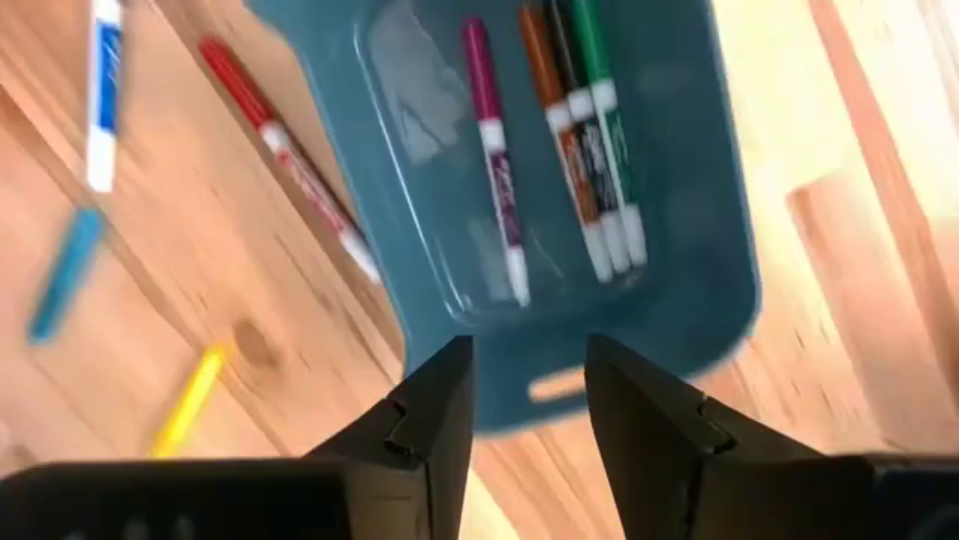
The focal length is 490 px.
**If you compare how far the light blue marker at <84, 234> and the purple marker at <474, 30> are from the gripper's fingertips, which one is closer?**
purple marker

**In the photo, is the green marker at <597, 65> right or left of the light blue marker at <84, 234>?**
right

